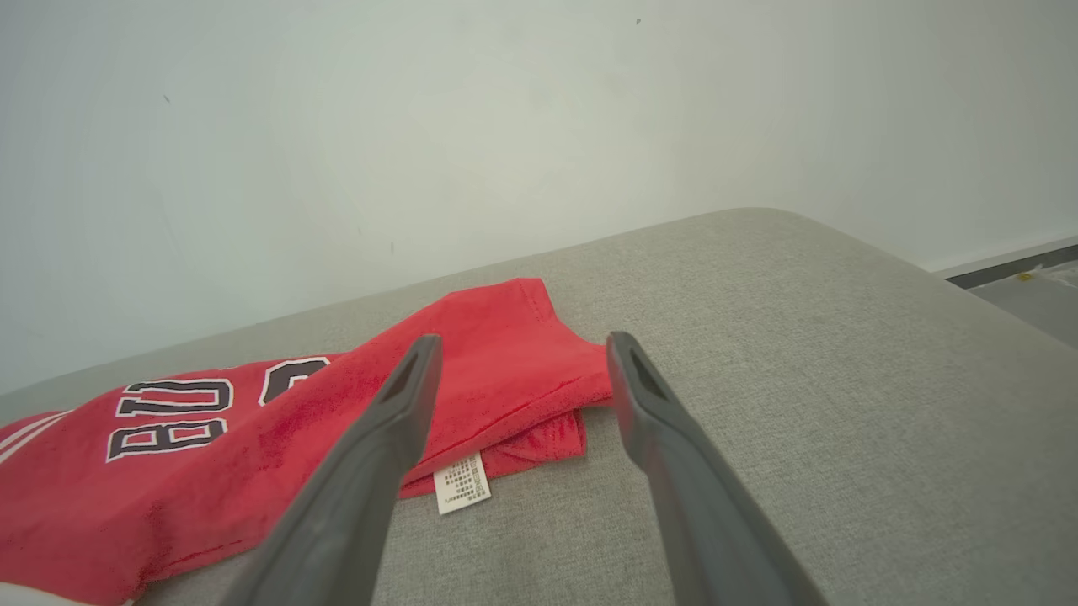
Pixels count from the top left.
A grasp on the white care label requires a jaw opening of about 3 centimetres.
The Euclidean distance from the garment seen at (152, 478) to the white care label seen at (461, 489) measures 16 centimetres.
